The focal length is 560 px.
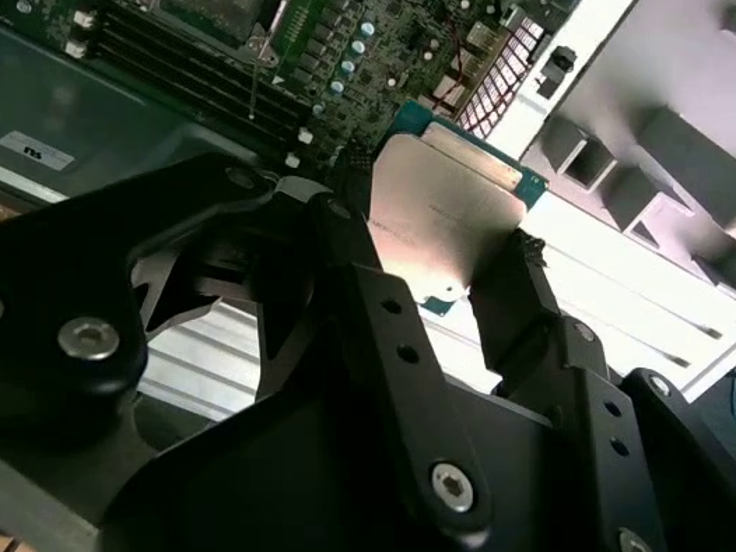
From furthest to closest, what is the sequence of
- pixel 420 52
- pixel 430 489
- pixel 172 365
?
pixel 172 365 > pixel 420 52 > pixel 430 489

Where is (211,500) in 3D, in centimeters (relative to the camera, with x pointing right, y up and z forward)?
(-1.6, -2.3, 5.8)

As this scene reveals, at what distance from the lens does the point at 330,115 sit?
1.217ft

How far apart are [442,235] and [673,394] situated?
0.069 metres

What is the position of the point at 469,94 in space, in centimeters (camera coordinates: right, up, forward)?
(6.1, 10.9, 32.7)

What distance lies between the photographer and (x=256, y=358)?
529mm

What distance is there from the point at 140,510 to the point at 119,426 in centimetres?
1.5

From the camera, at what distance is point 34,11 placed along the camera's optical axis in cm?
34.4

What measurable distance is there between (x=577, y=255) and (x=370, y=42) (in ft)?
0.779

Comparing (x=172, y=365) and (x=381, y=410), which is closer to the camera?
(x=381, y=410)

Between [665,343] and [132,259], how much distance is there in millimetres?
517

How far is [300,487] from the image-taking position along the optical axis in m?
0.064

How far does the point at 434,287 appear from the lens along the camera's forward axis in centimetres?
15.7

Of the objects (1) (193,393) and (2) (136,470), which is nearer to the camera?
(2) (136,470)

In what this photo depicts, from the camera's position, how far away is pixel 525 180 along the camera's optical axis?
0.141 metres

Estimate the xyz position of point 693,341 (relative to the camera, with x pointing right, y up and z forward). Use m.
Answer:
(0.296, -0.060, 0.491)

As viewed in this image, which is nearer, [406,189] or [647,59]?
[406,189]

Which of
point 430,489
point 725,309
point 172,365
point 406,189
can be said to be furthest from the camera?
point 172,365

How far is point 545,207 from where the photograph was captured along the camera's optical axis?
0.424 meters

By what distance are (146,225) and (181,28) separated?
1.013 feet

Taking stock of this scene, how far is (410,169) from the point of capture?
0.140 m

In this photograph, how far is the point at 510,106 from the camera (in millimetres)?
215

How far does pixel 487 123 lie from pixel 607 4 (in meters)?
0.080
